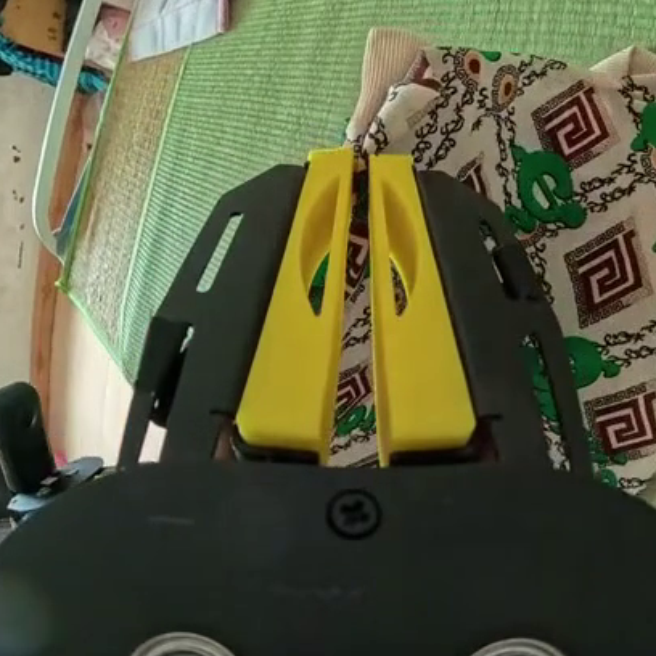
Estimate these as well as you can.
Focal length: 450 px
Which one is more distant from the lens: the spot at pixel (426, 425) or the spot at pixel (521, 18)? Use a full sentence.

Of the two, the spot at pixel (426, 425) and the spot at pixel (521, 18), the farther is the spot at pixel (521, 18).

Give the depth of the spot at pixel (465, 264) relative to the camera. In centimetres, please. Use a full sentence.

The spot at pixel (465, 264) has a depth from the camera of 8.5 centimeters.

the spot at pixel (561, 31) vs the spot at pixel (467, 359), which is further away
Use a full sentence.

Seen from the camera, of the spot at pixel (561, 31) and the spot at pixel (467, 359) the further one is the spot at pixel (561, 31).

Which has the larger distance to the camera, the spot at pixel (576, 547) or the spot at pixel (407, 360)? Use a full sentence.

Between the spot at pixel (576, 547) and the spot at pixel (407, 360), the one lying at greater depth is the spot at pixel (407, 360).

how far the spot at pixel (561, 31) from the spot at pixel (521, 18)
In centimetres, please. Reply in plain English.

Straight-line distance, the spot at pixel (561, 31) to the spot at pixel (521, 18): 3.0 centimeters.

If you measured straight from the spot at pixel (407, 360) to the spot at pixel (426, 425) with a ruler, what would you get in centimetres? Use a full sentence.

A string stretched from the spot at pixel (407, 360) to the spot at pixel (426, 425) would measure 1.1 centimeters.

